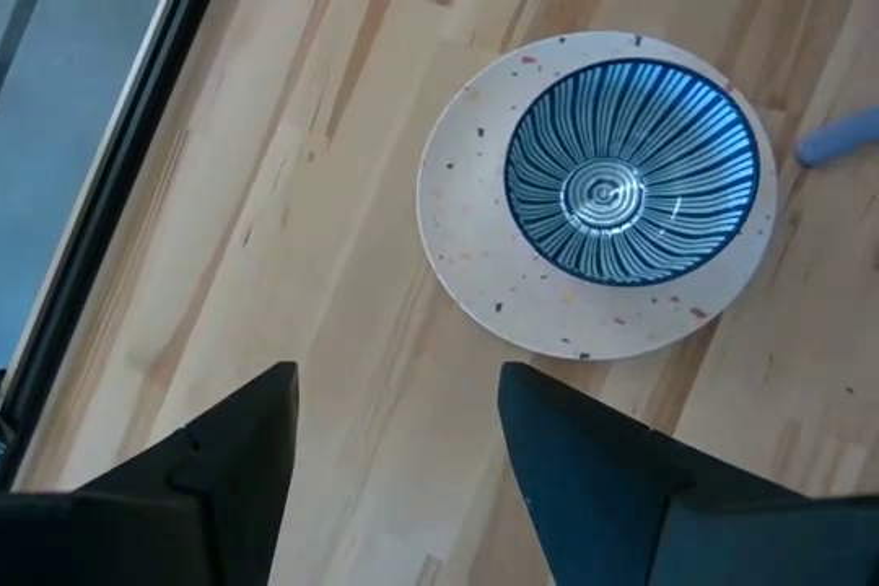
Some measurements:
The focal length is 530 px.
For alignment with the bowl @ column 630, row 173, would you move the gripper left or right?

Right for the bowl @ column 630, row 173.

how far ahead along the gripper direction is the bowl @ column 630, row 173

About 20.3 cm.

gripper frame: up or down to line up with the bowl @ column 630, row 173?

Move the gripper up.

